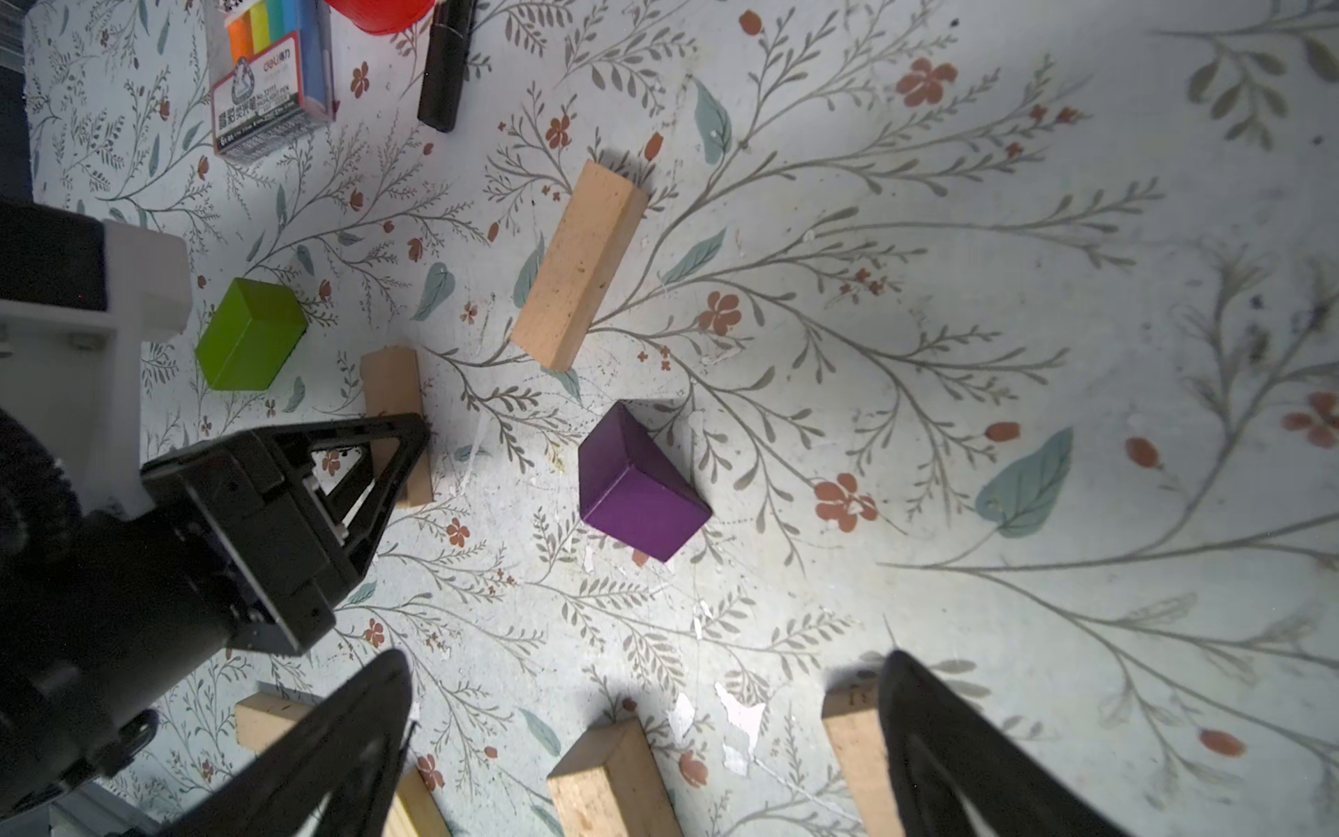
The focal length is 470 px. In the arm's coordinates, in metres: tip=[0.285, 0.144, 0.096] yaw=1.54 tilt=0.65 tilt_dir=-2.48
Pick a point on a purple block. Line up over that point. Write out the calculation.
Purple block: pixel (642, 485)
Where the gripper would land: (745, 557)
Gap right in the picture ≈ -0.030 m
Gap up in the picture ≈ 0.026 m
Picture right, in the arm's axes = (cos(yaw), sin(yaw)) = (cos(1.54), sin(1.54)) = (0.031, 1.000)
Picture up, in the arm's axes = (-sin(yaw), cos(yaw)) = (-1.000, 0.031)
Move = gap right × picture right + gap up × picture up = -0.030 × (0.031, 1.000) + 0.026 × (-1.000, 0.031) = (-0.027, -0.029) m
New position = tip + move = (0.285, 0.144) + (-0.027, -0.029) = (0.258, 0.115) m
Length of the move = √((-0.027)² + (-0.029)²) = 0.040 m
Already lined up (within 0.02 m)? 0.040 ≥ 0.02, so no
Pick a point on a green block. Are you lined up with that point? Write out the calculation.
Green block: pixel (250, 333)
Where the gripper would land: (745, 557)
Gap right in the picture ≈ -0.273 m
Gap up in the picture ≈ 0.093 m
Picture right, in the arm's axes = (cos(yaw), sin(yaw)) = (cos(1.54), sin(1.54)) = (0.031, 1.000)
Picture up, in the arm's axes = (-sin(yaw), cos(yaw)) = (-1.000, 0.031)
Move = gap right × picture right + gap up × picture up = -0.273 × (0.031, 1.000) + 0.093 × (-1.000, 0.031) = (-0.101, -0.270) m
New position = tip + move = (0.285, 0.144) + (-0.101, -0.270) = (0.184, -0.126) m
Length of the move = √((-0.101)² + (-0.270)²) = 0.288 m
Lined up (within 0.02 m)? 0.288 ≥ 0.02, so no
